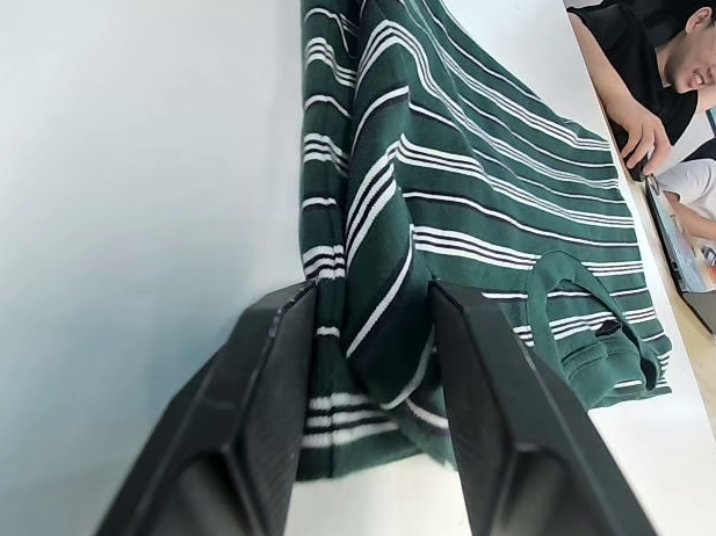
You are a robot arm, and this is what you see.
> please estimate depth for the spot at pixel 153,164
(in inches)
The depth is 3.7 inches.
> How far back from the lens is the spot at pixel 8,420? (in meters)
Maybe 0.064 meters.
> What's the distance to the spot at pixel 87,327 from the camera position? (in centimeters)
Looks like 7.4 centimeters.
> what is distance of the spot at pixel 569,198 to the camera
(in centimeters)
About 23.7 centimeters from the camera.
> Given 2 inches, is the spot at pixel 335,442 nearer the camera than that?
no
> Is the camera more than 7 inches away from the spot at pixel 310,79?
no
